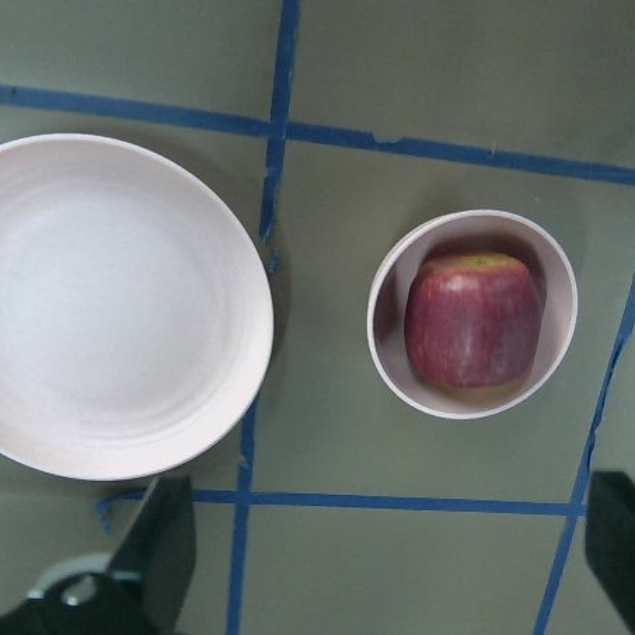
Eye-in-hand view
- How far is the bowl @ (x=471, y=230) displaced sideways from the gripper fingers (millimetres)?
= 59 to the right
- How far is the apple @ (x=474, y=304) displaced sideways from the gripper fingers (millimetres)?
= 55 to the right
- Teleop check — nudging the hand 320 millimetres forward, would it still be short of the apple @ (x=474, y=304)? Write 1 for yes and 0 for no.
= 0
- Using the camera on my hand, how far up or down is the bowl @ (x=471, y=230) from where I point (millimetres)?
= 51 up
- Along the approach direction, how far is the bowl @ (x=471, y=230) past the fingertips (millimetres)? Digits only.
= 240
- Find how much the apple @ (x=474, y=304) is above or below the end effector axis, per the wrist camera. I need it in millimetres.
= 14 up
